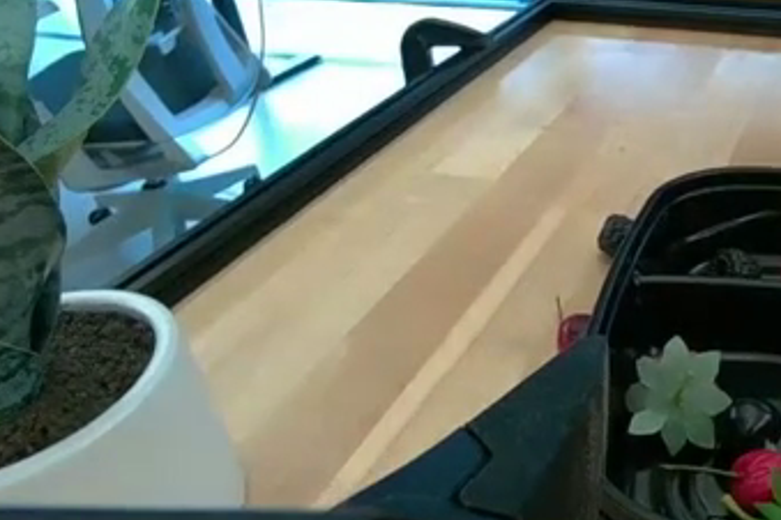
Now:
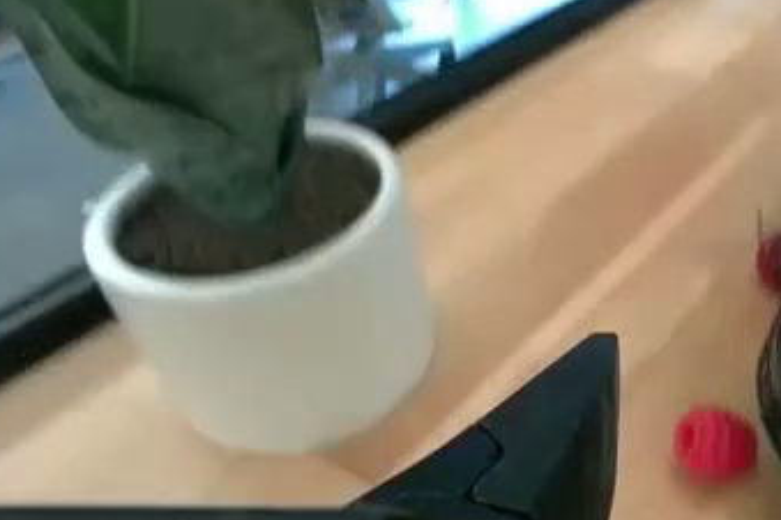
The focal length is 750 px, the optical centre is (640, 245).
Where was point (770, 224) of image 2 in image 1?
[569, 309]
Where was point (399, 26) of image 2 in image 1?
[191, 161]
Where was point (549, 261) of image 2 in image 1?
[357, 384]
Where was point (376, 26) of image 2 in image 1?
[166, 162]
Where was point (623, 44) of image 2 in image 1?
[414, 158]
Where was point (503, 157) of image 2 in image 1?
[300, 288]
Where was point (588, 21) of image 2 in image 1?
[376, 140]
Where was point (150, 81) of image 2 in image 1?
out of view
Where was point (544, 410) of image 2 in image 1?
on the gripper
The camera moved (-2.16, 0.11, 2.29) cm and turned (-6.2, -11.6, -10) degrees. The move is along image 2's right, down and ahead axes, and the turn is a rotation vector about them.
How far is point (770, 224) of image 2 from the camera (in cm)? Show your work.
Same point in image 1: (569, 309)
Lens distortion: small
Corrected for the turn = (569, 309) rotated by (6.2, 11.6, 10) degrees = (718, 228)
Disparity in x = 718 - 770 = -52 px
Pixels from centre = 718 - 640 = 78 px
Depth = (focal length * move right - pixels from centre * move ahead) / disparity = (750 * (-2.16) - 78 * 2.29) / (-52) = (-1620 - 178.62) / (-52) = -1798.62 / (-52) = 34.6 cm
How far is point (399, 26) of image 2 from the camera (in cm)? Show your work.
Same point in image 1: (191, 161)
Lens distortion: small
Corrected for the turn = (191, 161) rotated by (6.2, 11.6, 10) degrees = (395, 30)
Disparity in x = 395 - 399 = -4 px, too small to triangulate
Estimated depth ~ 157.4 cm
